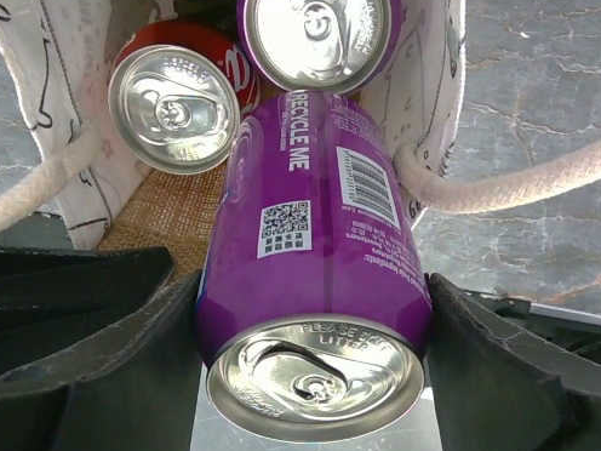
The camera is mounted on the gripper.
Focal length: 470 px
Report the depth value at the spot at pixel 64,434.
(a) 6.2 centimeters
(b) 11.0 centimeters
-> a
Which one's nearer, the spot at pixel 252,384 or the spot at pixel 296,69?
(a) the spot at pixel 252,384
(b) the spot at pixel 296,69
-> a
The spot at pixel 364,387 and the spot at pixel 418,247: how much farther off is the second one?
(a) 15.2 centimeters
(b) 23.8 centimeters
(c) 37.3 centimeters
(d) 9.7 centimeters
-> b
What's the range from the camera to the spot at pixel 474,326?
(a) 5.4 centimeters
(b) 9.8 centimeters
(c) 3.0 centimeters
-> b
How far off is the spot at pixel 418,247 from the spot at pixel 378,26?
(a) 21.1 centimeters
(b) 14.7 centimeters
(c) 30.3 centimeters
-> a
Tell me the distance between the camera and the spot at pixel 378,26.
(a) 35.5 centimeters
(b) 24.9 centimeters
(c) 50.6 centimeters
(d) 17.4 centimeters
-> d
